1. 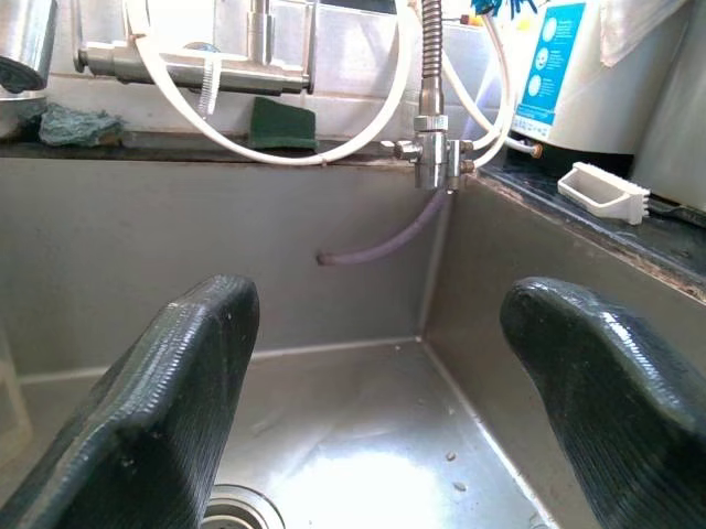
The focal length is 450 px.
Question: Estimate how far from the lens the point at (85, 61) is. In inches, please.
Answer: 12.9

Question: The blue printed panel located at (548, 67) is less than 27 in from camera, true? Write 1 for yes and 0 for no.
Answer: 1

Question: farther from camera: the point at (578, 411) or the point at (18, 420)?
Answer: point at (18, 420)

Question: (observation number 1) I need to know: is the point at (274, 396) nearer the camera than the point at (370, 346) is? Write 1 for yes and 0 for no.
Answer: 1

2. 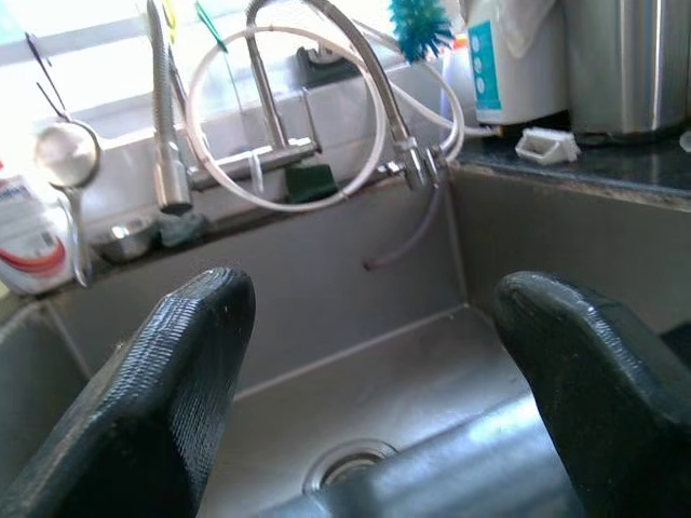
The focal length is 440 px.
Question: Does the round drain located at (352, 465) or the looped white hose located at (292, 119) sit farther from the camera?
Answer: looped white hose

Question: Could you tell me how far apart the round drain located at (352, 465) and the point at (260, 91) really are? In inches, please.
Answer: 16.7

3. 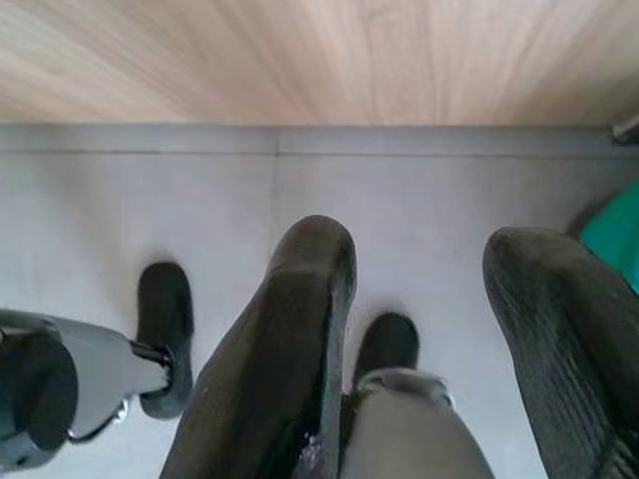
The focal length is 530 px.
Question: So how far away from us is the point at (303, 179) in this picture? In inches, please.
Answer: 25.6

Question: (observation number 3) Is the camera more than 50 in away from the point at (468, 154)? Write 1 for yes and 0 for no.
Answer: 0

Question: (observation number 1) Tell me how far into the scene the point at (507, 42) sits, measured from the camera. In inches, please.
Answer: 17.5

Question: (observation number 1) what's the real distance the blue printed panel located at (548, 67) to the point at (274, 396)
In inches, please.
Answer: 16.0

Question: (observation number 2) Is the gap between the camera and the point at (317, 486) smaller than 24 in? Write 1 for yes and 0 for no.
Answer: 1

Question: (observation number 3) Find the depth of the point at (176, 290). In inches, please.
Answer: 26.1

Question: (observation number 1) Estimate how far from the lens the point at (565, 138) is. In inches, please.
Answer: 15.6

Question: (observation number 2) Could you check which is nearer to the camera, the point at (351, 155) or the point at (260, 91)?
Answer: point at (260, 91)

